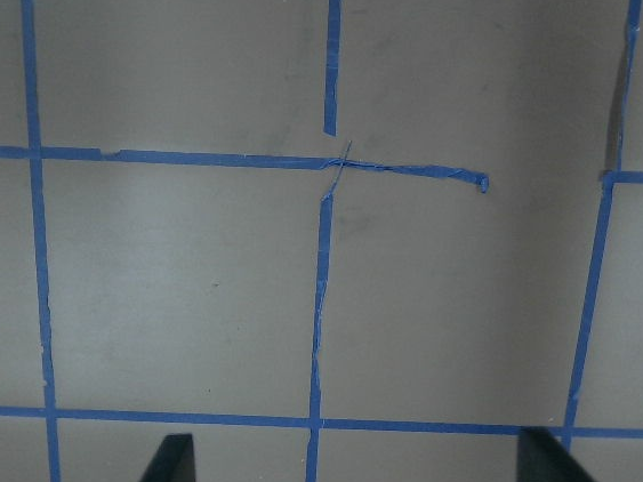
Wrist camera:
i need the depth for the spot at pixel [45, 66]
42.6 cm

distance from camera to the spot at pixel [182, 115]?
43.8 cm

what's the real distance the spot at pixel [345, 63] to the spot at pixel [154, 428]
37.0 cm

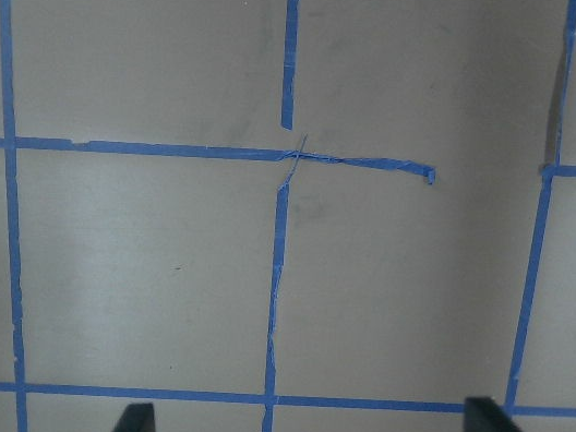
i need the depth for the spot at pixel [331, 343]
49.1 cm

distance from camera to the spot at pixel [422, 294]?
48.5 cm

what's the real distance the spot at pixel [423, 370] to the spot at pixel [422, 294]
7.9 cm

